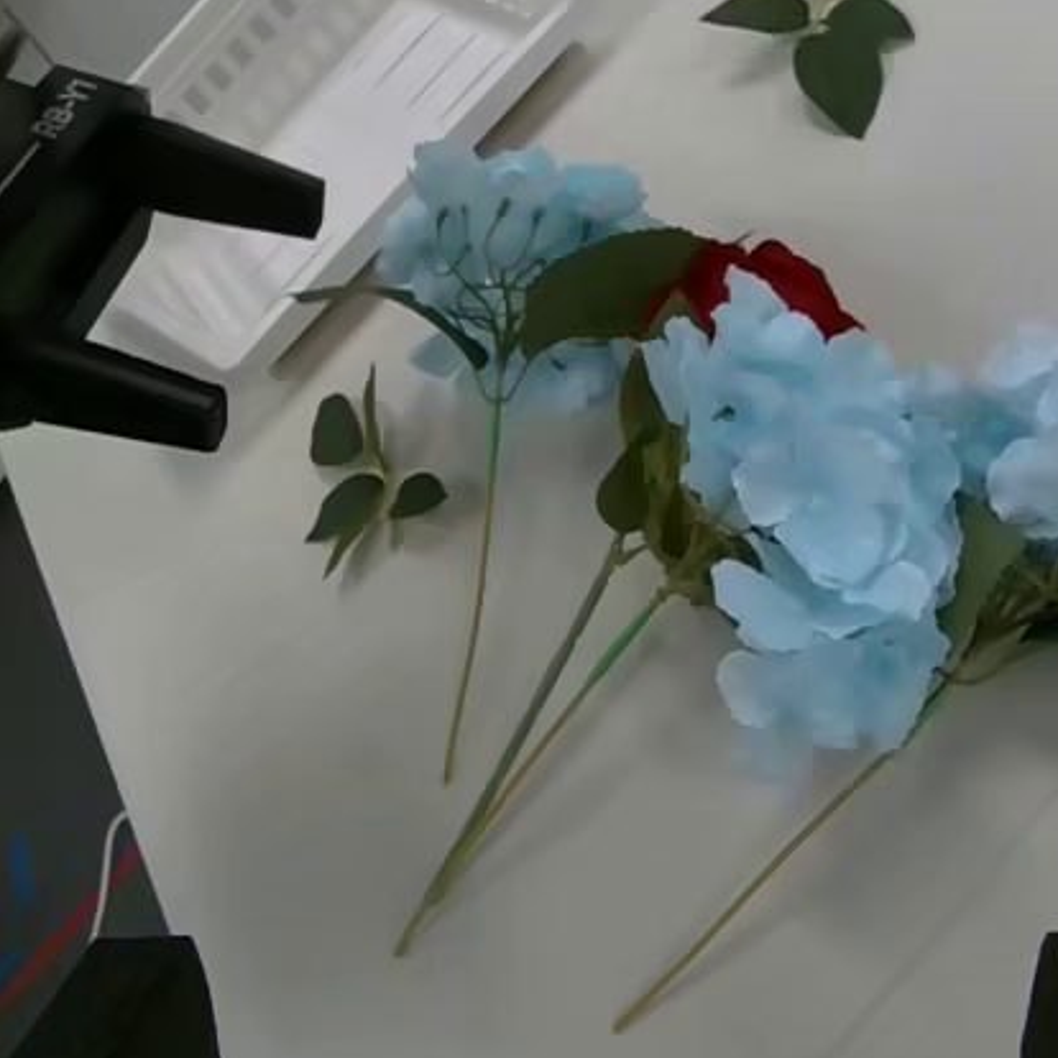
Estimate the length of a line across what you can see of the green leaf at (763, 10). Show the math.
Real span ≈ 5.2 cm
Endpoints: (714, 10), (808, 10)
Span in pixels = 808 − 714 = 94 px
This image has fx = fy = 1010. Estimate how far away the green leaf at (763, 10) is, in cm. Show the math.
Distance = focal length × real span ÷ span in pixels = 1010 × 5.2 ÷ 94 = 55.9 cm
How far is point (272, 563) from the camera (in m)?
0.58
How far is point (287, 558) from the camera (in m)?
0.58
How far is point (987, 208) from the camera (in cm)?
44.5
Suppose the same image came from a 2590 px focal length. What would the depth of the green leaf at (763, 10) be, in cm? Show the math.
Distance = focal length × real span ÷ span in pixels = 2590 × 5.2 ÷ 94 = 143.3 cm
